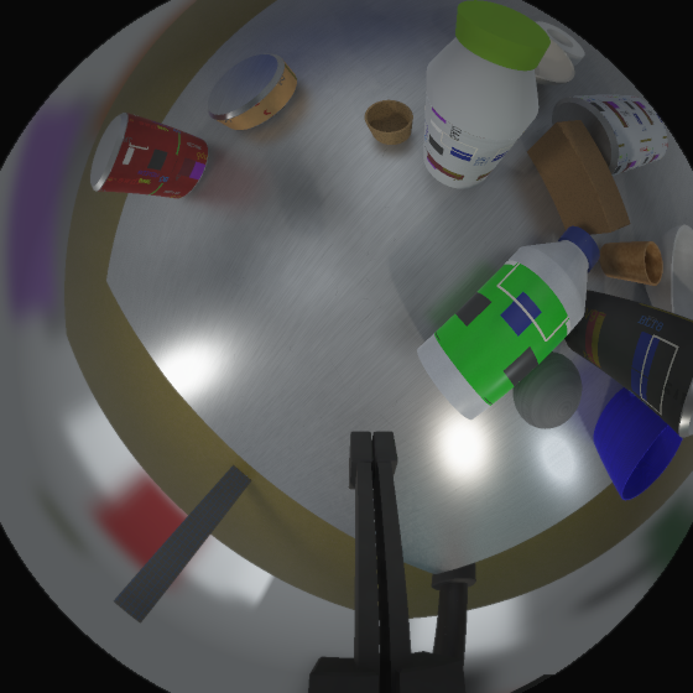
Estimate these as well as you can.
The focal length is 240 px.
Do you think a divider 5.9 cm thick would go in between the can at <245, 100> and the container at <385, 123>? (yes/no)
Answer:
Yes
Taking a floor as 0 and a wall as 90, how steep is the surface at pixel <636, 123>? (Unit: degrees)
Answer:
6
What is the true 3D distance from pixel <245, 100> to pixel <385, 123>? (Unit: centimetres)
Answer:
11.7
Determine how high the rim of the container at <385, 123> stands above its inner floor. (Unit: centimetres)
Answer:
1.6
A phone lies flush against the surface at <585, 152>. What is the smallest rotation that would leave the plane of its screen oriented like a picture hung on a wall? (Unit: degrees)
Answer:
89
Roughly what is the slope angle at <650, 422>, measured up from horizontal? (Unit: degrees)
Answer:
88
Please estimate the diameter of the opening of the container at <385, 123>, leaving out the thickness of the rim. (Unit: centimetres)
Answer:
3.1
